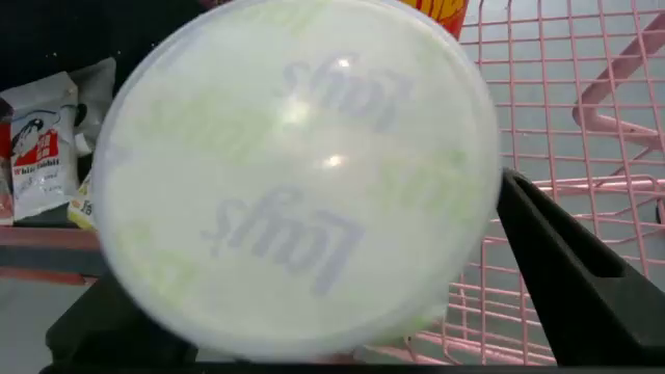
**Question:** Tell me how far into the scene the surface at x=91, y=81 sits, measured from the camera.
**Answer:** 56.7 cm

**Question:** How far apart, point to point, are the surface at x=55, y=42 and the surface at x=94, y=20?
**Answer:** 11.5 cm

**Question:** How far away from the viewer does the surface at x=86, y=32 sit?
**Answer:** 53.7 cm

**Question:** Measure the surface at x=91, y=81 to the surface at x=71, y=206, straight line.
**Answer:** 22.3 cm

**Question:** What's the depth to the surface at x=41, y=107?
**Answer:** 54.8 cm

**Question:** Find the distance between the surface at x=55, y=42 and the camera.
**Answer:** 56.4 cm

**Question:** What's the camera's distance to the surface at x=71, y=206?
**Answer:** 48.3 cm

**Question:** Estimate the distance between the camera and the surface at x=45, y=145.
**Answer:** 51.7 cm

